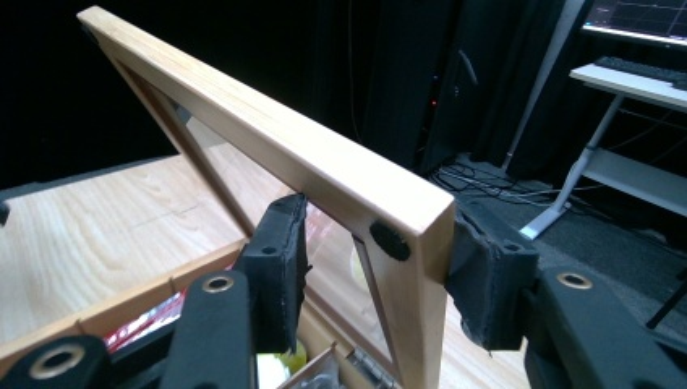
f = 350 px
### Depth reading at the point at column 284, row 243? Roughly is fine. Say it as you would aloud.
seven centimetres

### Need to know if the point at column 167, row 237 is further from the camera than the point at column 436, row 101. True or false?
false

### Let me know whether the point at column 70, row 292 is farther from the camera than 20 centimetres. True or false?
true

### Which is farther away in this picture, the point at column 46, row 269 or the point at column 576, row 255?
the point at column 576, row 255

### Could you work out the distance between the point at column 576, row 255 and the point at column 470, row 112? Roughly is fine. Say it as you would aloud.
eighty-eight centimetres

